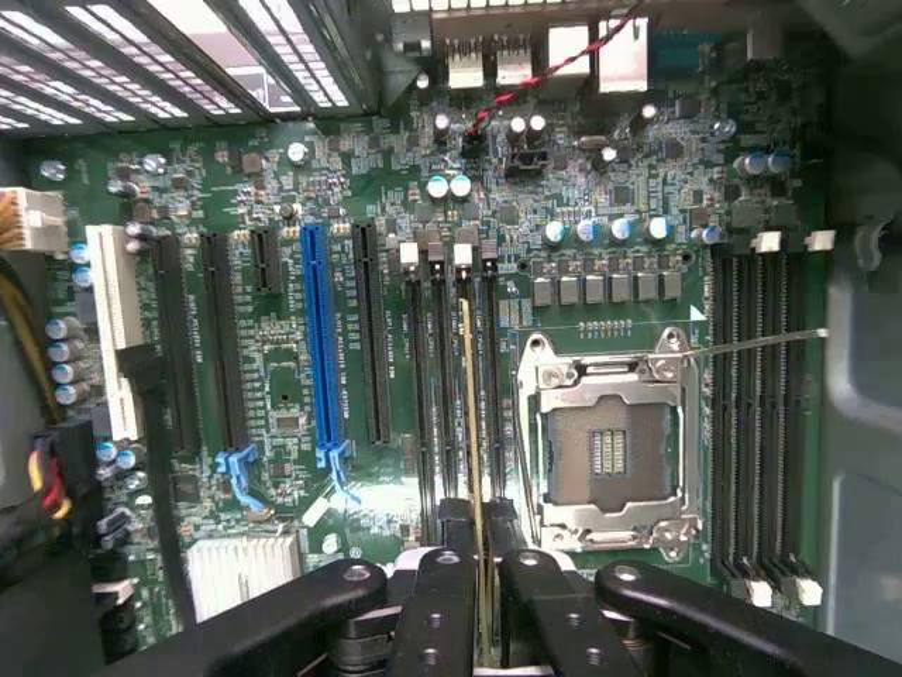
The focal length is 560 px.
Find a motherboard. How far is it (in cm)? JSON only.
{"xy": [343, 325], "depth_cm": 23.3}
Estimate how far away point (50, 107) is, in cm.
19.3
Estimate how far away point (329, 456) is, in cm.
22.8
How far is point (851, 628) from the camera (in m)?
0.231
